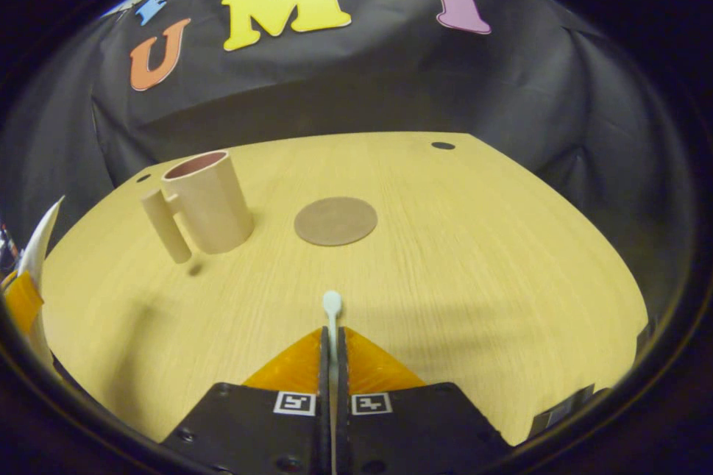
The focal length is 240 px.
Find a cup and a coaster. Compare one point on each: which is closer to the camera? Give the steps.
Cup: at (199, 195), depth ≈ 19.2 cm
Coaster: at (337, 220), depth ≈ 26.7 cm
Depths: 19.2 < 26.7
Closer: cup
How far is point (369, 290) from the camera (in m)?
0.18
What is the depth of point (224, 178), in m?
0.20
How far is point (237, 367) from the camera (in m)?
0.13
